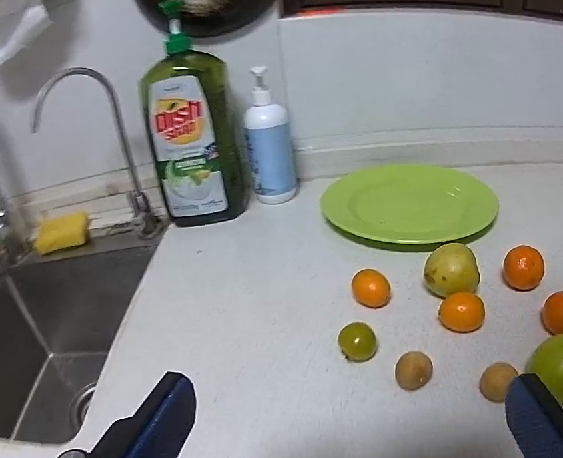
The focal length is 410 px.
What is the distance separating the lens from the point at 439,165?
2.022ft

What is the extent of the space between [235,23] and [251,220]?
280mm

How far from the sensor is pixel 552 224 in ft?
1.403

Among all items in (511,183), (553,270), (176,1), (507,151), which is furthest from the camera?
(507,151)

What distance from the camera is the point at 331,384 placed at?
0.936 ft

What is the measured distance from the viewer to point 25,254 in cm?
61.5

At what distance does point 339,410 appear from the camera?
0.263 m

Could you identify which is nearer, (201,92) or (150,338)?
(150,338)

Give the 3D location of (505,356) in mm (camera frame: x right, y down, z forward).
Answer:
(172, 98, 272)

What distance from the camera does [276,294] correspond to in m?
0.395

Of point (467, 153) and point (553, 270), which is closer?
point (553, 270)

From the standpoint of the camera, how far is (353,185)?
558 mm

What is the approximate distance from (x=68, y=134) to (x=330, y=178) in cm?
45.2

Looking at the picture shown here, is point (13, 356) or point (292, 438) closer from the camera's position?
point (292, 438)

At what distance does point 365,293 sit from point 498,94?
0.448m

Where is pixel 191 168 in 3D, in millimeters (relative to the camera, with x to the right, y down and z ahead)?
(-116, -77, 510)

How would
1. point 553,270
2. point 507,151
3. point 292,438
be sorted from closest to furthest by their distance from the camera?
point 292,438, point 553,270, point 507,151

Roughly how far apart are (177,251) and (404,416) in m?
0.347

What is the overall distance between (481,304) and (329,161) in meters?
0.376

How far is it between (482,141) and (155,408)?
0.641 metres

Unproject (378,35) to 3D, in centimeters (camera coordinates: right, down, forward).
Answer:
(13.1, -28.7, 54.1)

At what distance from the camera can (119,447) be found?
7.6 cm

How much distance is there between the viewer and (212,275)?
0.441 meters
